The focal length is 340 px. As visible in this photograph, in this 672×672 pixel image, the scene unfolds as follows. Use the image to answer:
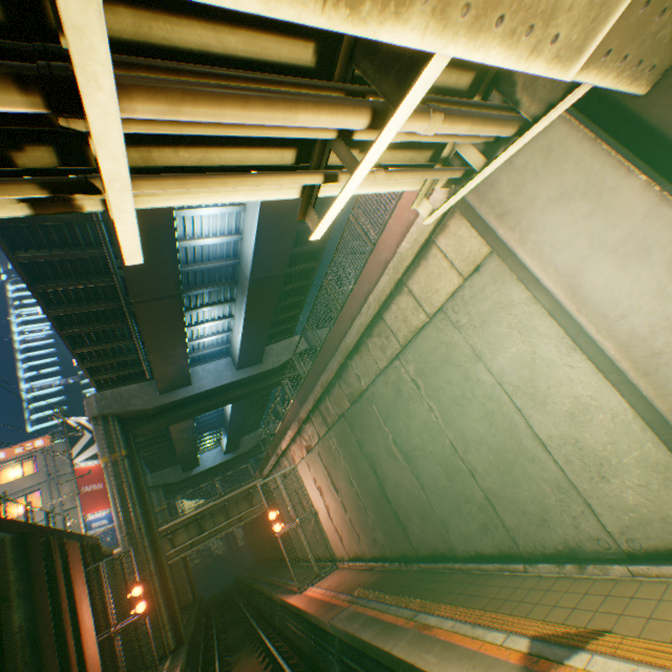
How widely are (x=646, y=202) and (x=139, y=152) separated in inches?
179

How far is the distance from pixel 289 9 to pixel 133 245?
2.05 m

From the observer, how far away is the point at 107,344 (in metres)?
18.7

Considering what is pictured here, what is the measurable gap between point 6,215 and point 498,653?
7.52 metres

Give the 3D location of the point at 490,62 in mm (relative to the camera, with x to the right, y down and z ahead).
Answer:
(935, -1652, 2029)

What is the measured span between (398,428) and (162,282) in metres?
12.2

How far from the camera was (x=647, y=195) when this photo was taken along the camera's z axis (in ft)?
10.2

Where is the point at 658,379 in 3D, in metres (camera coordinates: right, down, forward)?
(3.25, 0.44, 3.38)

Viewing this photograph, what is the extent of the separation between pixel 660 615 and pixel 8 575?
43.2 ft

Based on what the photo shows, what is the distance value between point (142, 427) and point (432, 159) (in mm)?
25265

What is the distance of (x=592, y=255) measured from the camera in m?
3.57

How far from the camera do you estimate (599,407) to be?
15.3 ft

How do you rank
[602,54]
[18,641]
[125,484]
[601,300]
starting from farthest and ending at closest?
[125,484]
[18,641]
[601,300]
[602,54]

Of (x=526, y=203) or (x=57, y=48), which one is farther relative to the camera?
(x=526, y=203)

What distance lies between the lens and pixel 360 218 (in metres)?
8.31

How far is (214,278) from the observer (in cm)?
1875

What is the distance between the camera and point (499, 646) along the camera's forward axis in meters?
4.88

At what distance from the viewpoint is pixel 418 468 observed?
8.59 meters

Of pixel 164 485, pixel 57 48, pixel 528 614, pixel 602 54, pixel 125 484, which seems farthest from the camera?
pixel 164 485

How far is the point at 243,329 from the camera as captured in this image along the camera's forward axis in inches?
846

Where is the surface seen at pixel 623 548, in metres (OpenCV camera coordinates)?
(4.18, 3.09, 4.89)

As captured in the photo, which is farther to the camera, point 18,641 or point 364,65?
point 18,641

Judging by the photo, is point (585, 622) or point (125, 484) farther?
point (125, 484)
